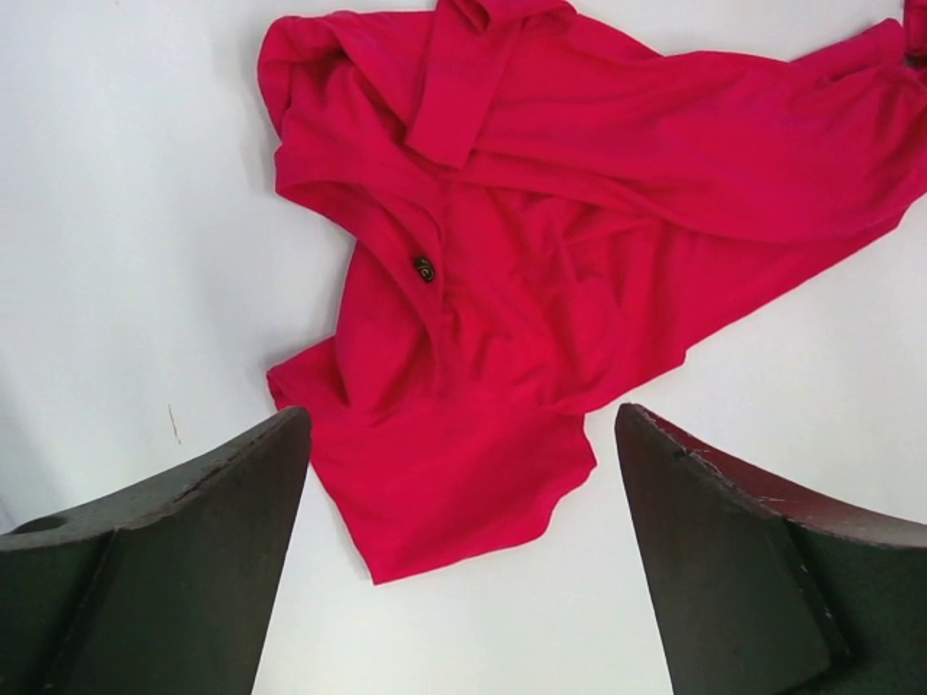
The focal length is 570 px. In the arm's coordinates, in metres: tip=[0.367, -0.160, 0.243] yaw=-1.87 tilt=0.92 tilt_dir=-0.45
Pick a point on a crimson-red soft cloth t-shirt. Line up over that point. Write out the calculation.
Crimson-red soft cloth t-shirt: at (568, 199)
Spot straight below the gripper: (403, 389)
Error right in the image ≈ 0.113 m
Error up in the image ≈ 0.127 m
Image right, in the arm's axes = (cos(yaw), sin(yaw)) = (cos(-1.87), sin(-1.87)) = (-0.295, -0.956)
Image up, in the arm's axes = (-sin(yaw), cos(yaw)) = (0.956, -0.295)
Move = error right × image right + error up × image up = 0.113 × (-0.295, -0.956) + 0.127 × (0.956, -0.295) = (0.088, -0.145) m
Target = tip + move = (0.367, -0.160) + (0.088, -0.145) = (0.455, -0.305) m
Length of the move = √(0.088² + (-0.145)²) = 0.170 m
Lined up already (within 0.02 m)? 0.170 ≥ 0.02, so no
